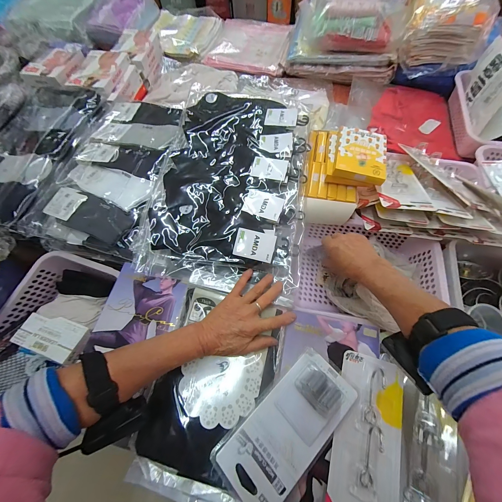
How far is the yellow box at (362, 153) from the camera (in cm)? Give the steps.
Edges: (359, 129), (359, 182)
Actual size ≈ 10.7 cm
Size in the image = 182 − 129 = 53 px
Focal length ≈ 220 px
Distance from the camera = focal length × actual size / size in the image = 220 × 10.7 / 53 = 44.4 cm
